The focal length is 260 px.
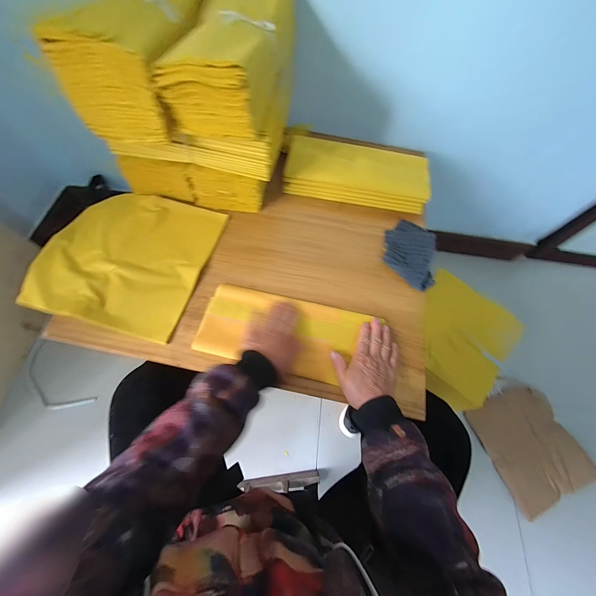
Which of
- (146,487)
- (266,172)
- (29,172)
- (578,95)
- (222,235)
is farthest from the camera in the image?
(29,172)

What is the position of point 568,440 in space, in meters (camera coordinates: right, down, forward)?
(0.841, 0.444, 0.793)

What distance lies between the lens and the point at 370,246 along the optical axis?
55.0 cm

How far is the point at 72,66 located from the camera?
0.347 m

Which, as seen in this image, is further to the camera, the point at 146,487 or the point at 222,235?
the point at 222,235

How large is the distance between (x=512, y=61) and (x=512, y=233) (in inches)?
20.48

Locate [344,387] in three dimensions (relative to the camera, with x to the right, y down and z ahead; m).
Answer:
(0.075, 0.142, 0.405)

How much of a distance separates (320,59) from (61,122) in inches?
37.37

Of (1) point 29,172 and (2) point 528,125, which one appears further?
(1) point 29,172

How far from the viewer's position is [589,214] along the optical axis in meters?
0.860

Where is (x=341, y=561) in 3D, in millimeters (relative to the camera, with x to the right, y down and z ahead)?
(39, 236, 228)

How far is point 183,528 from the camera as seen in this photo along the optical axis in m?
0.323

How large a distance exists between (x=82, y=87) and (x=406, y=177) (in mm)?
578

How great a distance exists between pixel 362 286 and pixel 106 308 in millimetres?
480

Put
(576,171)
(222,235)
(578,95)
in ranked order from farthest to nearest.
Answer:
(576,171), (578,95), (222,235)

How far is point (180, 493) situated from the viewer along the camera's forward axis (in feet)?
0.949

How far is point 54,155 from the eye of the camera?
92.6 cm

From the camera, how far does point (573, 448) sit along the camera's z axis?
0.783 meters

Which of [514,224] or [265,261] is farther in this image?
[514,224]

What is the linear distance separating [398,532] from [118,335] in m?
0.496

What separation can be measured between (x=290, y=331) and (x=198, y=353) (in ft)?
0.530

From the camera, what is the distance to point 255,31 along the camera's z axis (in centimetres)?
38.9

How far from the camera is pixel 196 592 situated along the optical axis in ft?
0.610
